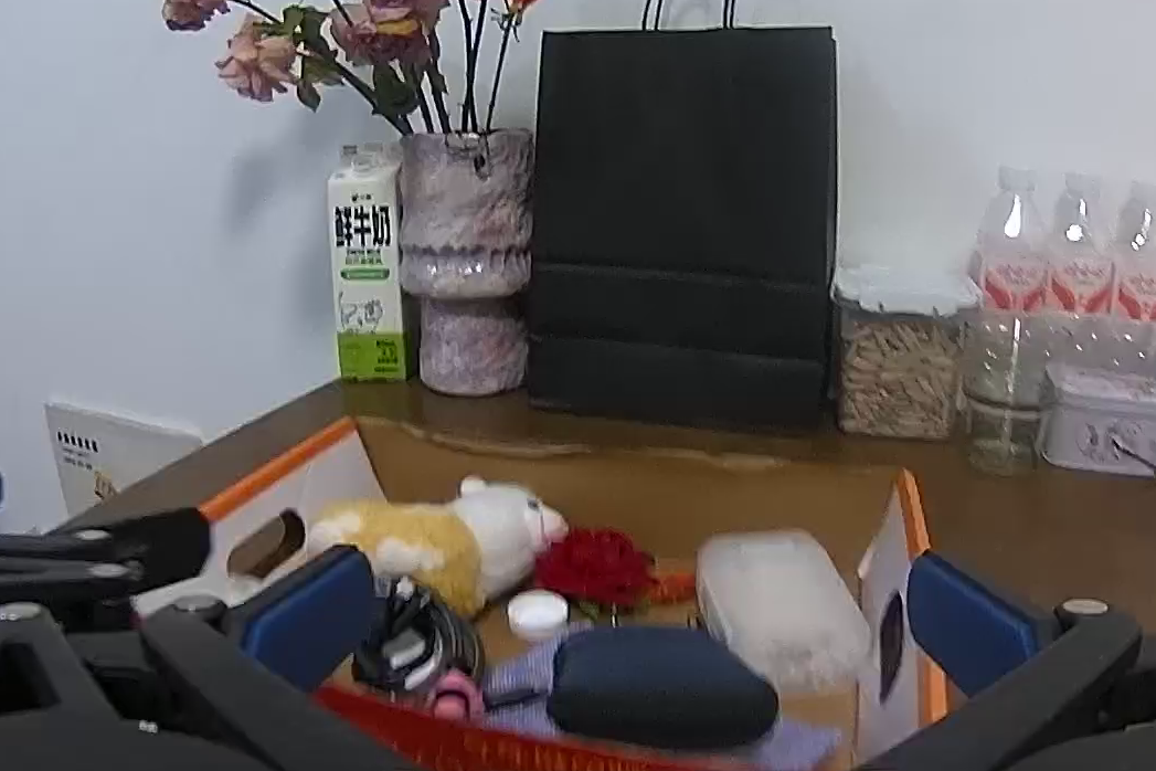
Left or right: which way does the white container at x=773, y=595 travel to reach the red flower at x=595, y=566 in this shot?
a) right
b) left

b

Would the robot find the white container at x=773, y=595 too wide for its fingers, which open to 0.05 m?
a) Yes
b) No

a

